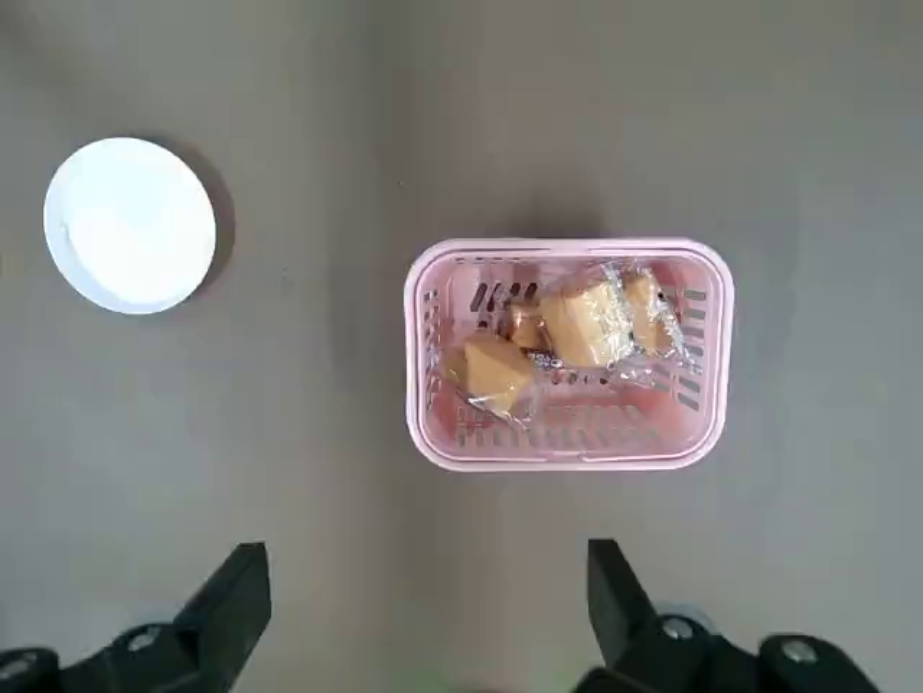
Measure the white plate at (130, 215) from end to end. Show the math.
Actual size ≈ 18.5 cm
Opposite edges: (129, 139), (129, 314)
Size in the image = 314 - 139 = 175 px
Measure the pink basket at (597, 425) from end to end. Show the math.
Actual size ≈ 27.4 cm
Opposite edges: (407, 356), (729, 353)
Size in the image = sqrt((729 - 407)^2 + (356 - 353)^2) = 322 px
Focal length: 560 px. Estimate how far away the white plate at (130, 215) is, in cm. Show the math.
Depth = focal length * actual size / size in the image = 560 * 18.5 / 175 = 59.2 cm
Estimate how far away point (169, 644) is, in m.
0.096
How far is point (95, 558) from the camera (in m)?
0.671
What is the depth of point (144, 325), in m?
0.627
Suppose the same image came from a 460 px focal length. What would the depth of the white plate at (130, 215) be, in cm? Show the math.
Depth = focal length * actual size / size in the image = 460 * 18.5 / 175 = 48.6 cm
